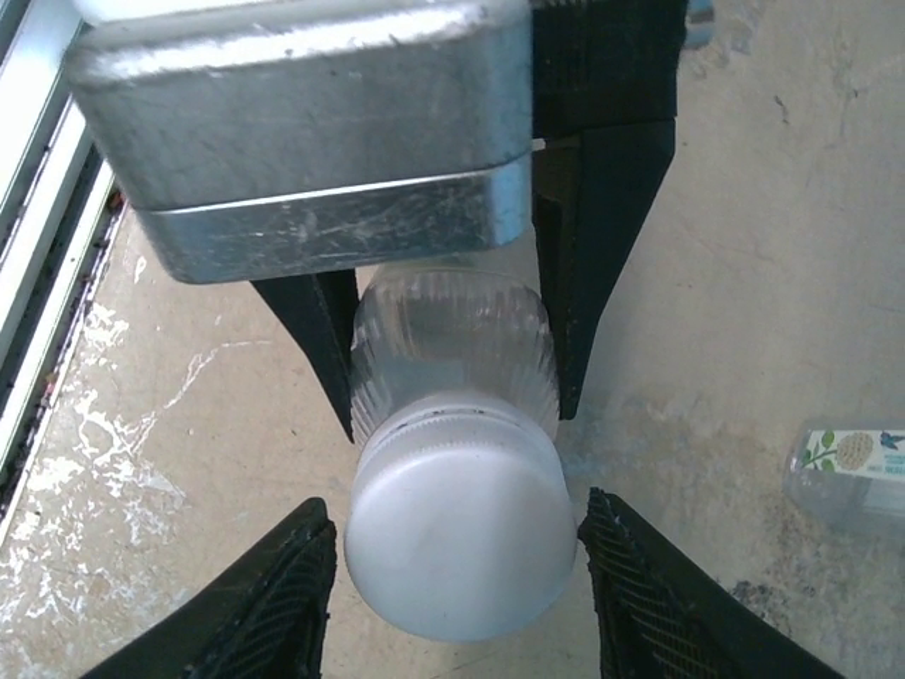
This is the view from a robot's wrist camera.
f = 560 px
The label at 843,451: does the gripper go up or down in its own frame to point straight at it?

It's down in the gripper's frame.

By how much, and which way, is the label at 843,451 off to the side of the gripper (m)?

About 0.224 m right, I think.

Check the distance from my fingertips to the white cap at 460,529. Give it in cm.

Around 0.5 cm, I'd say.

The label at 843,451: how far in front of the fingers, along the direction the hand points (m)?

0.185 m.

